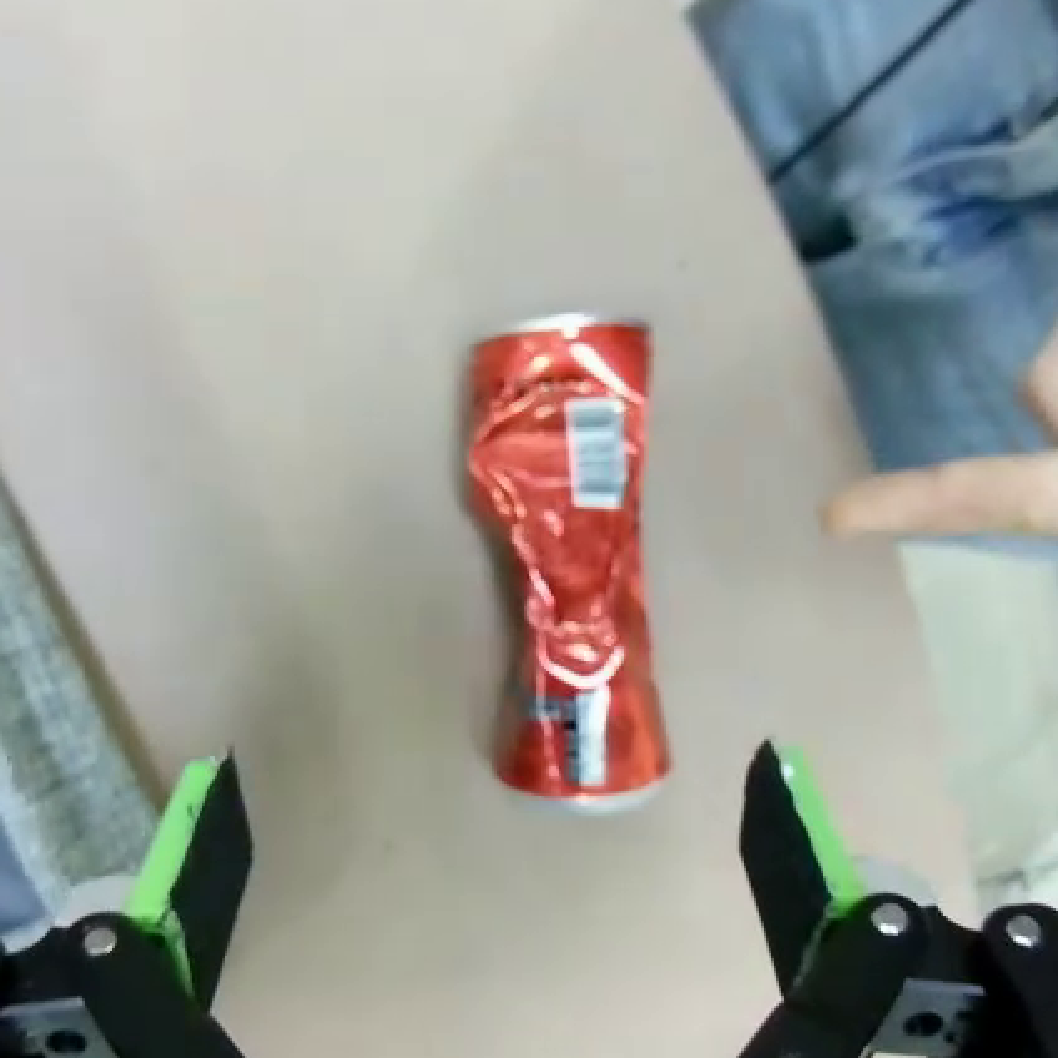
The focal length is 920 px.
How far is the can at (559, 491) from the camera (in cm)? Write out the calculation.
Real size ≈ 12.1 cm
Endpoints: (552, 318), (573, 802)
Apparent size = √((573 − 552)² + (802 − 318)²) = 484 px
Depth = focal length × real size / apparent size = 920 × 12.1 / 484 = 23.0 cm
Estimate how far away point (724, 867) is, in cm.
28.2
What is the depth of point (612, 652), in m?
0.222
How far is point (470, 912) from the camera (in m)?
0.264
